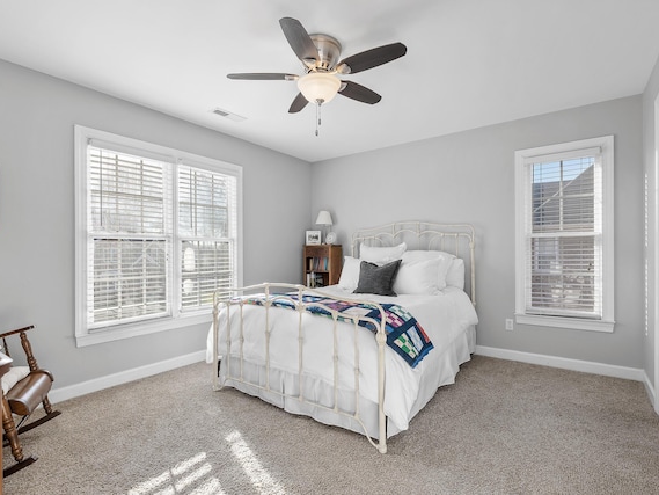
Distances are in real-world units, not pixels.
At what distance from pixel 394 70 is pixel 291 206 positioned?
9.09ft

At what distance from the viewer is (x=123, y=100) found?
11.0 feet

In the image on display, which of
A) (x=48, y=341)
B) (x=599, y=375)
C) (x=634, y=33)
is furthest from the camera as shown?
(x=599, y=375)

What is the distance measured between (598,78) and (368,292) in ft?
8.86

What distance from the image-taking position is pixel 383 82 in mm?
3043

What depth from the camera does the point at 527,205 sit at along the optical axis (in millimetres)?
3891

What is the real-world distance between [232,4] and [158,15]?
479 millimetres

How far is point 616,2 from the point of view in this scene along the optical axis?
6.92 ft

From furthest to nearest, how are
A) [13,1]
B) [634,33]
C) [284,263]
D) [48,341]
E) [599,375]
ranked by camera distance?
[284,263]
[599,375]
[48,341]
[634,33]
[13,1]

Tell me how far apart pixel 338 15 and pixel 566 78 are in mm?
2098

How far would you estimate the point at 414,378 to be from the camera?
2.24 meters

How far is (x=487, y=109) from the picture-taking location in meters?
3.65

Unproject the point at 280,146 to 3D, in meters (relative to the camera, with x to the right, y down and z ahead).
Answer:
(-0.65, -1.35, 4.82)

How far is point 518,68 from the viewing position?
2845 mm

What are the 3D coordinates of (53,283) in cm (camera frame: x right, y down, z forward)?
(-222, 29, 289)

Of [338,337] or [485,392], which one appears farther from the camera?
[485,392]

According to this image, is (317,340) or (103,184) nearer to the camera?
(317,340)

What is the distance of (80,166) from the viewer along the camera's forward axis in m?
3.04

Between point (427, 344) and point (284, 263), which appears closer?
point (427, 344)

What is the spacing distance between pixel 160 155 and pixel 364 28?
7.89 ft

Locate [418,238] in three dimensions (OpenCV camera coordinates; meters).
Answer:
(1.13, -0.12, 4.58)

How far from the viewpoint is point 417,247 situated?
458 centimetres

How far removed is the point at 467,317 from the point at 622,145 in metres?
2.15
